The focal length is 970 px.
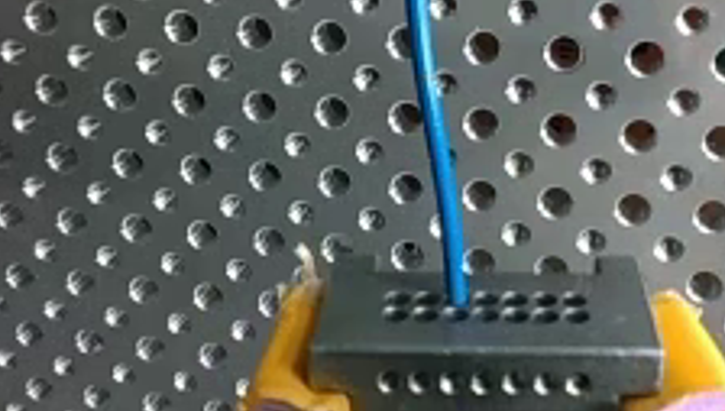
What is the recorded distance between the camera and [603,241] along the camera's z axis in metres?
0.255

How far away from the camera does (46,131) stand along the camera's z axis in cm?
28.7

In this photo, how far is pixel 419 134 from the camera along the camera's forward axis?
0.834 ft

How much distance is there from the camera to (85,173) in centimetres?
28.9

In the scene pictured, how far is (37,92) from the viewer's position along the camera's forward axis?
0.282m

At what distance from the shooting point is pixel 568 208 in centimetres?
25.3

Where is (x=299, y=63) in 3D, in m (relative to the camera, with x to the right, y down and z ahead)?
(-0.016, -0.037, 0.256)

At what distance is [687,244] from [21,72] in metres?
0.187

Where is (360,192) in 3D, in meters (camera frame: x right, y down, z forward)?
(0.000, -0.004, 0.266)

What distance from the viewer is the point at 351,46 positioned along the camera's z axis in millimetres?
250

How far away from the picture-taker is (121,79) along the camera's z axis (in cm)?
27.3

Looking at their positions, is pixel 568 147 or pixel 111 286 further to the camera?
pixel 111 286

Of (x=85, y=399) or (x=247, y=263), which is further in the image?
(x=85, y=399)

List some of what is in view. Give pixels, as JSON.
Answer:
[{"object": "dark grey connector", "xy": [487, 325]}]

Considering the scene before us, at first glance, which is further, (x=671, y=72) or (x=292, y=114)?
(x=292, y=114)

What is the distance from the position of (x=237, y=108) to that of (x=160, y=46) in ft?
0.084

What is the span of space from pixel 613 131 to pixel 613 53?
2.0 centimetres

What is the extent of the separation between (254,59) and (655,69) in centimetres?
10.4
